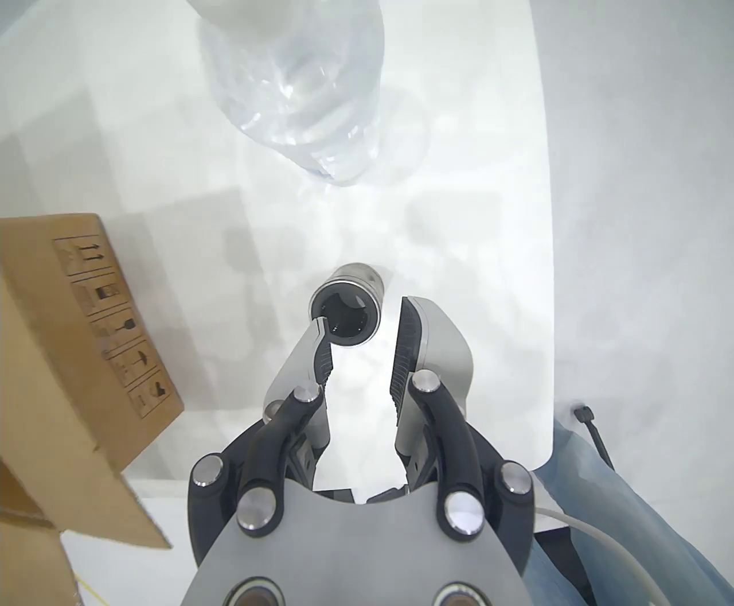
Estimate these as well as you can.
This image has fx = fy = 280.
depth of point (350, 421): 12.6 in
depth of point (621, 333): 33.9 in
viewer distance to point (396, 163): 9.1 in
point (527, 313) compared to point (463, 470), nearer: point (463, 470)
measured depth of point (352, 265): 10.0 in
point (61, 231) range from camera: 9.1 in
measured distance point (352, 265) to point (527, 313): 6.6 in
